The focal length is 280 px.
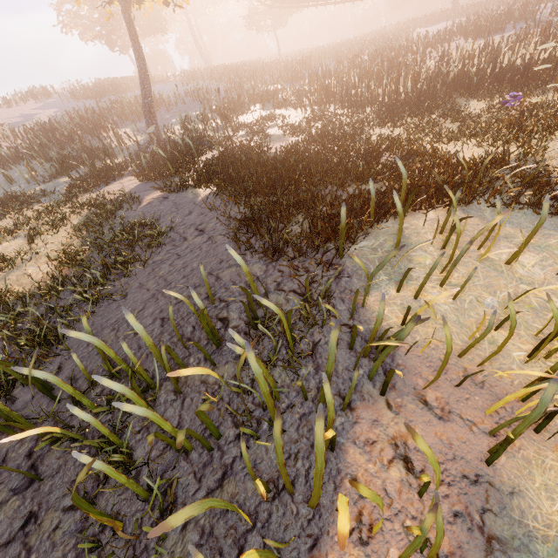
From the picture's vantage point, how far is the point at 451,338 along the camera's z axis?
8.80 feet

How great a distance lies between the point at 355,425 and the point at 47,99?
4909cm

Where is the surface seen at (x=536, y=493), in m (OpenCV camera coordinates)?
(2.23, 1.85, 2.41)

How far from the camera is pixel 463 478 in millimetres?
2451

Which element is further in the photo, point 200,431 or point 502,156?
point 502,156

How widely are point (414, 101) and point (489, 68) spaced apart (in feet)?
19.2

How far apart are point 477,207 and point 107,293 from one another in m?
7.52

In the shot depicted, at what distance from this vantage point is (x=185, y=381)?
345cm

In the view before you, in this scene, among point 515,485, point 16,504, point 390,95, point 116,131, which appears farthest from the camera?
point 116,131

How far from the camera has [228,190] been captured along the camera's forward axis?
335 inches

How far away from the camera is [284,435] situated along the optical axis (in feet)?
8.94

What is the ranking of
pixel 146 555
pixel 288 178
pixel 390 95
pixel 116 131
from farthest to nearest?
pixel 116 131
pixel 390 95
pixel 288 178
pixel 146 555

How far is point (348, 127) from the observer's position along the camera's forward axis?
11242 mm

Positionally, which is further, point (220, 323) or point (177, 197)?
point (177, 197)

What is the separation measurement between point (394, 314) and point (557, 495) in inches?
85.3

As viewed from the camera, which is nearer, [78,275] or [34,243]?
[78,275]

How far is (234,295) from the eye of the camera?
15.0ft

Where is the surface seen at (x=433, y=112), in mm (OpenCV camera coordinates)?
(6141, -6590, 11070)

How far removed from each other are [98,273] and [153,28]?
144ft

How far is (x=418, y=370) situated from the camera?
327 centimetres

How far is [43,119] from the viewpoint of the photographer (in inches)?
1022

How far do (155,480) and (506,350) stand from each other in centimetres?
428

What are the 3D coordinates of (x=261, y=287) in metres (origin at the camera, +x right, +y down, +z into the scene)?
(-0.29, 0.14, 4.60)
